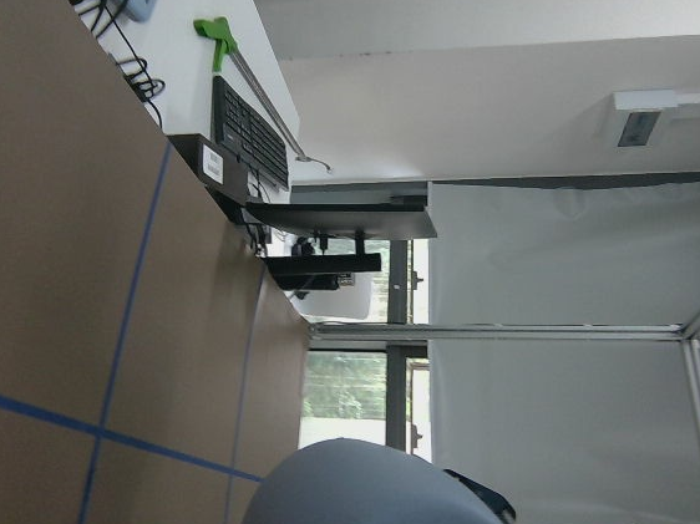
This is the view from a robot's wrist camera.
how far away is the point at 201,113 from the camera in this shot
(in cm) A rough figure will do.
about 102 cm
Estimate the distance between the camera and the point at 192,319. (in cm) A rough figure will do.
about 81 cm
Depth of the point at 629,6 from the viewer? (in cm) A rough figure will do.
about 253 cm
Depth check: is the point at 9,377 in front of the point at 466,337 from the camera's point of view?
yes
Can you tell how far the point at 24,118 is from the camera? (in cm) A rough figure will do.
about 50 cm
